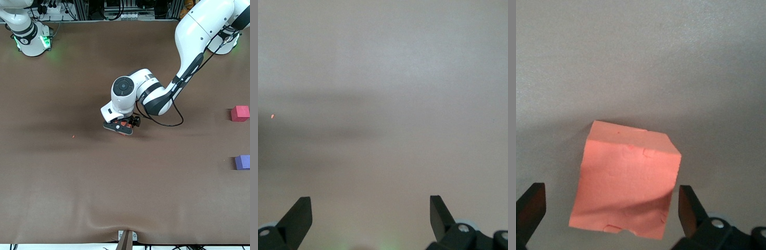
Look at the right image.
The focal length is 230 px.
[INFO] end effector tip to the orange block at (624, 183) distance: 3.4cm
